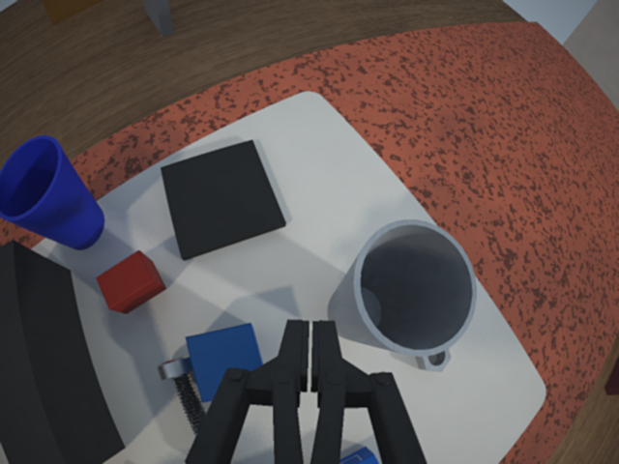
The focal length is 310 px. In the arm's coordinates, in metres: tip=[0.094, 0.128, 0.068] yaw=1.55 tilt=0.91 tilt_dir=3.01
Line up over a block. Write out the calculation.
Block: pixel (221, 356)
Going straight down, the gripper lands at: (288, 337)
Gap right in the image ≈ -0.044 m
Gap up in the image ≈ -0.016 m
Image right, in the arm's axes = (cos(yaw), sin(yaw)) = (cos(1.55), sin(1.55)) = (0.021, 1.000)
Image up, in the arm's axes = (-sin(yaw), cos(yaw)) = (-1.000, 0.021)
Move = gap right · image right + gap up · image up = -0.044 · (0.021, 1.000) + (-0.016) · (-1.000, 0.021) = (0.015, -0.044) m
New position = tip + move = (0.094, 0.128) + (0.015, -0.044) = (0.109, 0.084) m
Length of the move = √(0.015² + (-0.044)²) = 0.046 m
Lined up before moving (within 0.02 m)? 0.046 ≥ 0.02, so no
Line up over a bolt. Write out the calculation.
Bolt: pixel (185, 389)
Going straight down, the gripper lands at: (288, 337)
Gap right in the image ≈ -0.072 m
Gap up in the image ≈ -0.045 m
Image right, in the arm's axes = (cos(yaw), sin(yaw)) = (cos(1.55), sin(1.55)) = (0.021, 1.000)
Image up, in the arm's axes = (-sin(yaw), cos(yaw)) = (-1.000, 0.021)
Move = gap right · image right + gap up · image up = -0.072 · (0.021, 1.000) + (-0.045) · (-1.000, 0.021) = (0.043, -0.073) m
New position = tip + move = (0.094, 0.128) + (0.043, -0.073) = (0.137, 0.055) m
Length of the move = √(0.043² + (-0.073)²) = 0.085 m
Lined up before moving (within 0.02 m)? 0.085 ≥ 0.02, so no
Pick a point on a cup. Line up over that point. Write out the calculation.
Cup: pixel (406, 291)
Going straight down, the gripper lands at: (288, 337)
Gap right in the image ≈ 0.076 m
Gap up in the image ≈ 0.031 m
Image right, in the arm's axes = (cos(yaw), sin(yaw)) = (cos(1.55), sin(1.55)) = (0.021, 1.000)
Image up, in the arm's axes = (-sin(yaw), cos(yaw)) = (-1.000, 0.021)
Move = gap right · image right + gap up · image up = 0.076 · (0.021, 1.000) + 0.031 · (-1.000, 0.021) = (-0.029, 0.077) m
New position = tip + move = (0.094, 0.128) + (-0.029, 0.077) = (0.065, 0.205) m
Length of the move = √((-0.029)² + 0.077²) = 0.082 m
Lined up before moving (within 0.02 m)? 0.082 ≥ 0.02, so no
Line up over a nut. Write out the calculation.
Nut: pixel (438, 362)
Going straight down, the gripper lands at: (288, 337)
Gap right in the image ≈ 0.125 m
Gap up in the image ≈ -0.022 m
Image right, in the arm's axes = (cos(yaw), sin(yaw)) = (cos(1.55), sin(1.55)) = (0.021, 1.000)
Image up, in the arm's axes = (-sin(yaw), cos(yaw)) = (-1.000, 0.021)
Move = gap right · image right + gap up · image up = 0.125 · (0.021, 1.000) + (-0.022) · (-1.000, 0.021) = (0.025, 0.125) m
New position = tip + move = (0.094, 0.128) + (0.025, 0.125) = (0.119, 0.253) m
Length of the move = √(0.025² + 0.125²) = 0.127 m
Lined up before moving (within 0.02 m)? 0.127 ≥ 0.02, so no
